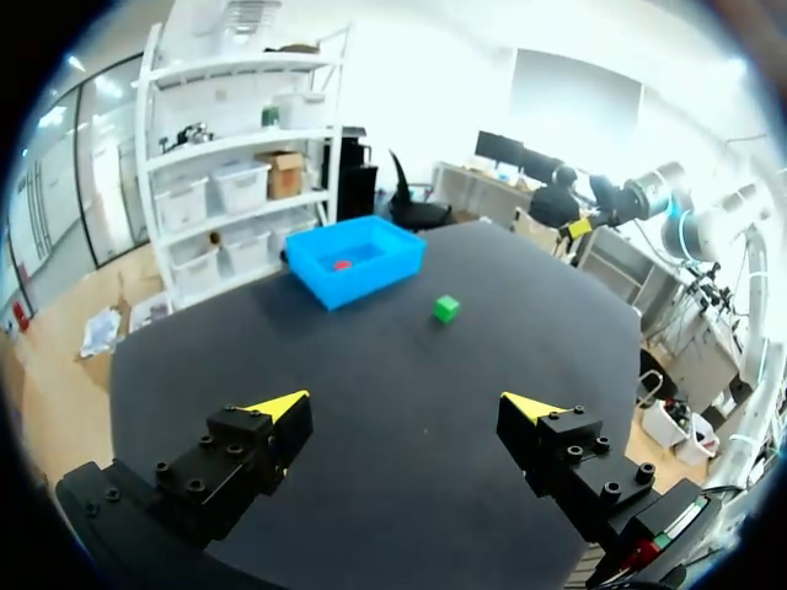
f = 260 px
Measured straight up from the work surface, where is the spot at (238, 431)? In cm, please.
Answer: 20.9cm
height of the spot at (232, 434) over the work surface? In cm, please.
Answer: 20.7cm
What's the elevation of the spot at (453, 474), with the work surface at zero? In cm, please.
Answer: 0.0cm
